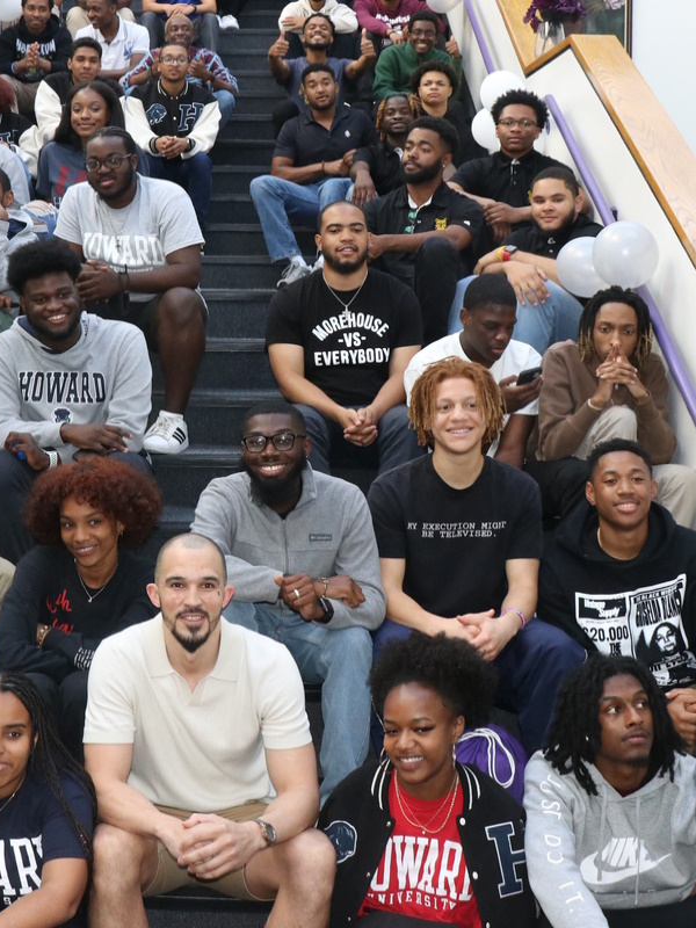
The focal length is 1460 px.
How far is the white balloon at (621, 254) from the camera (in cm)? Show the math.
Edges: (626, 220), (626, 288)
Physical size: about 20.8 cm
Size in pixels = 288 - 220 = 68 px
Depth = focal length * physical size / size in pixels = 1460 * 20.8 / 68 = 446.6 cm
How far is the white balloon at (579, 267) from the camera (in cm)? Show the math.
Edges: (571, 239), (590, 298)
Physical size: about 20.0 cm
Size in pixels = sqrt((590 - 571)^2 + (298 - 239)^2) = 62 px
Depth = focal length * physical size / size in pixels = 1460 * 20.0 / 62 = 471.0 cm
